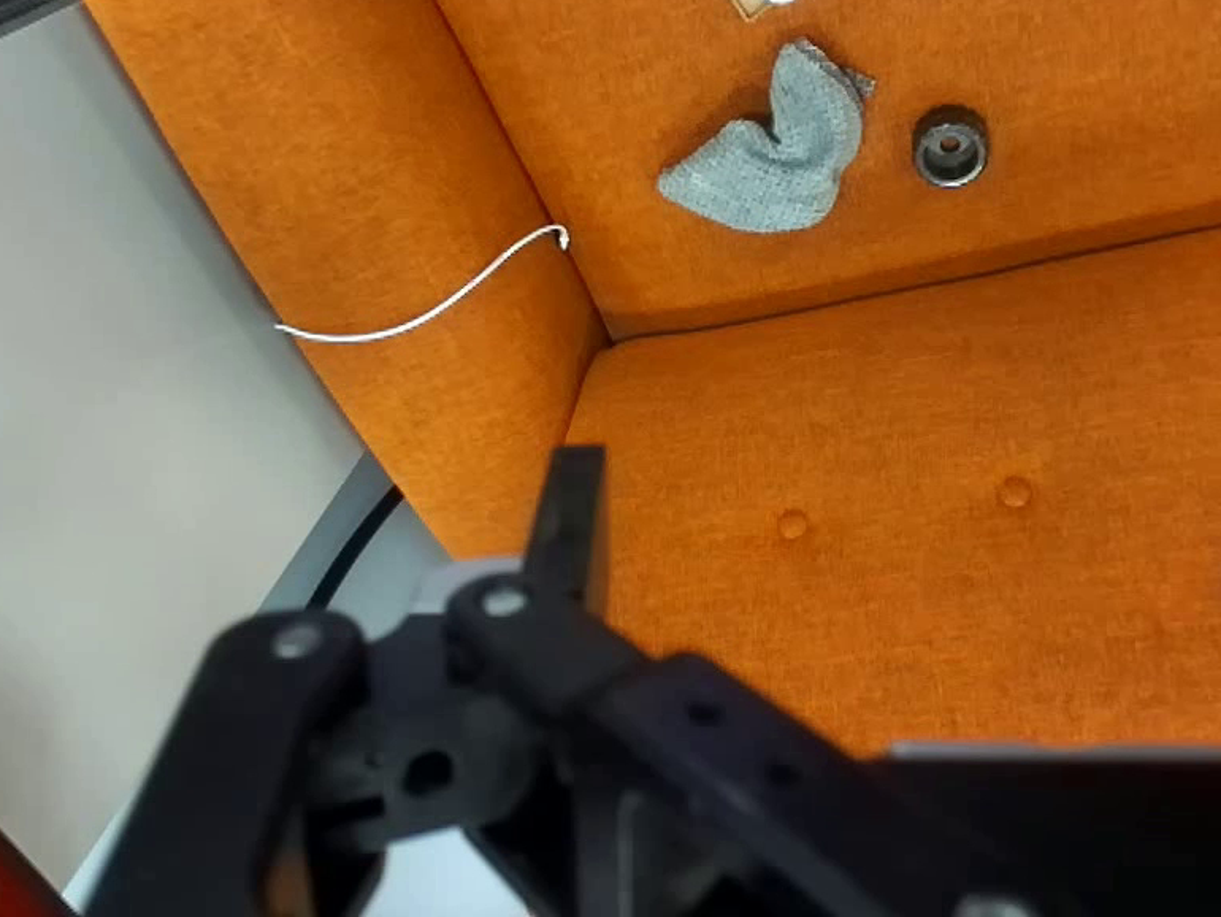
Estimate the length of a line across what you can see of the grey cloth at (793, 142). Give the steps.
True size ≈ 16.5 cm
Edge pixels: (717, 221), (859, 74)
Apparent size = √((859 - 717)² + (221 - 74)²) = 204 px
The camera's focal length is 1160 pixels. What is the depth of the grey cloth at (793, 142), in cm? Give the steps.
Depth = focal length · true size / apparent size = 1160 · 16.5 / 204 = 93.8 cm
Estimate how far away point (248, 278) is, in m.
1.09
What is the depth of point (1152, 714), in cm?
75.2
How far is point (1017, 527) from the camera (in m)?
0.85
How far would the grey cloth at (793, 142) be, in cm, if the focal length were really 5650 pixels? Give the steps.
Depth = focal length · true size / apparent size = 5650 · 16.5 / 204 = 457.0 cm
